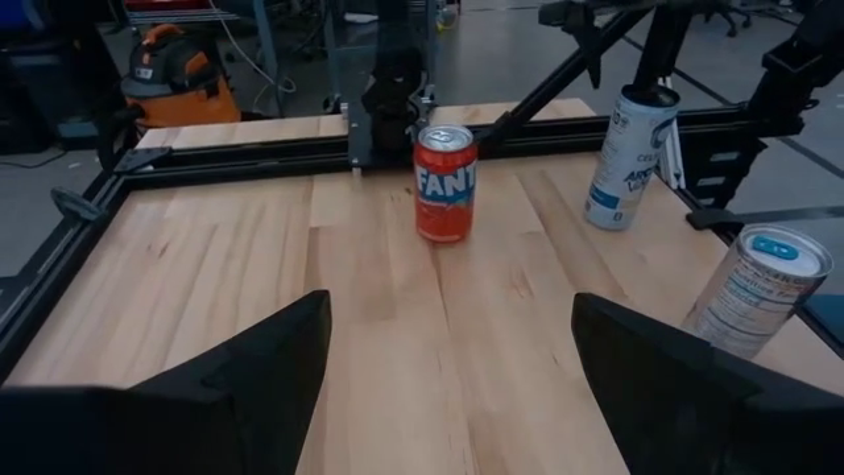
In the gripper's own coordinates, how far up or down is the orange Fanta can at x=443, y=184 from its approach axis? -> Go 0.036 meters down.
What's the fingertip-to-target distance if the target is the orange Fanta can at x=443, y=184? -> Around 0.327 meters, I'd say.
